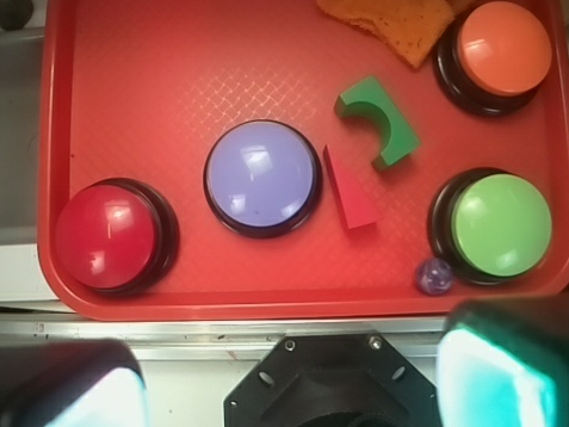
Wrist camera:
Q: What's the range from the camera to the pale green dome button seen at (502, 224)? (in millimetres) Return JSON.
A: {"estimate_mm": 259}
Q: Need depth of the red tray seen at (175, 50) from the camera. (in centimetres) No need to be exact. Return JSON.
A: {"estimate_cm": 31}
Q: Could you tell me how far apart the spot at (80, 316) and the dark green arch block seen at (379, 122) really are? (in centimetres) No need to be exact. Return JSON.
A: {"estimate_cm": 27}
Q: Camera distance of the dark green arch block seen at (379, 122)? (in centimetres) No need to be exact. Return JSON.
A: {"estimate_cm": 29}
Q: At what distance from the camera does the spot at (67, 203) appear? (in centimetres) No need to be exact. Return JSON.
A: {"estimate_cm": 31}
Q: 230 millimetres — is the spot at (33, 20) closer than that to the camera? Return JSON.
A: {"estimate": false}
